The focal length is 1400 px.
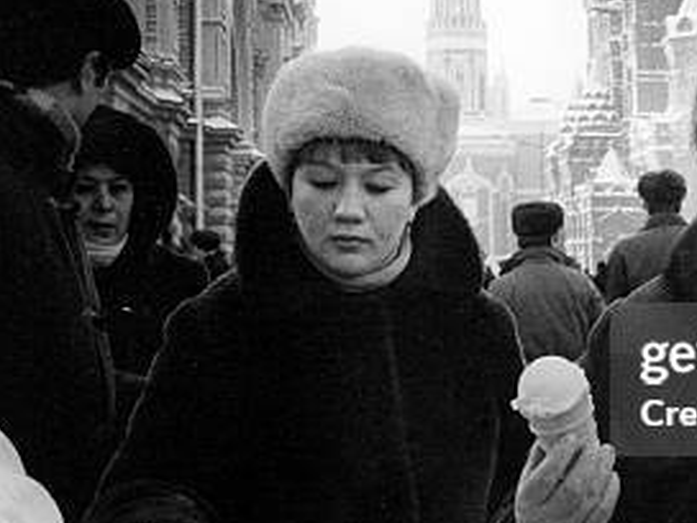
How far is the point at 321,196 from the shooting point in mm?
1573

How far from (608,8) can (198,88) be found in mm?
1256

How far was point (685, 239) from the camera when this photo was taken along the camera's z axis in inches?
58.0

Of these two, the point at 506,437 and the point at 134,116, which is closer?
the point at 506,437

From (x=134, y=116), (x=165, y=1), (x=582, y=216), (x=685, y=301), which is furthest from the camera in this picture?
(x=582, y=216)

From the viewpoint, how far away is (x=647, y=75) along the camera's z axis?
10.2 ft

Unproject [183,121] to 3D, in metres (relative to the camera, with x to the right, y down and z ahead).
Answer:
(-0.34, -0.29, 2.96)

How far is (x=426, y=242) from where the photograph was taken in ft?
5.43

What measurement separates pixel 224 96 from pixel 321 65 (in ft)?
3.89

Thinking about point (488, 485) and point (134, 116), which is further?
point (134, 116)

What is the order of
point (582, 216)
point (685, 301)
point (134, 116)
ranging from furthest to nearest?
point (582, 216), point (134, 116), point (685, 301)

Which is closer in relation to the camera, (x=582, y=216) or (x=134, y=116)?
(x=134, y=116)

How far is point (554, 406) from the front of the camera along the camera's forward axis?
1199 mm

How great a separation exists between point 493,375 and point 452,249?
16 cm

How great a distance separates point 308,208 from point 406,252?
137 millimetres

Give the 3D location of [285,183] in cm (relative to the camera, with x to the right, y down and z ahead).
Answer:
(-7, -9, 162)

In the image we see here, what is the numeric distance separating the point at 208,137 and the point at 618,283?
3.52 feet

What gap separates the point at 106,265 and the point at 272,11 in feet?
1.95

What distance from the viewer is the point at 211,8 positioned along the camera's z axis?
2826 mm

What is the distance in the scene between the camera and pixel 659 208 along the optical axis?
9.95 feet

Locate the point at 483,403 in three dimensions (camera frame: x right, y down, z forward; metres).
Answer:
(0.16, 0.17, 1.65)

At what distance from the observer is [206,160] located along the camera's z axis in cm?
271

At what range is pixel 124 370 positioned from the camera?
2707 mm
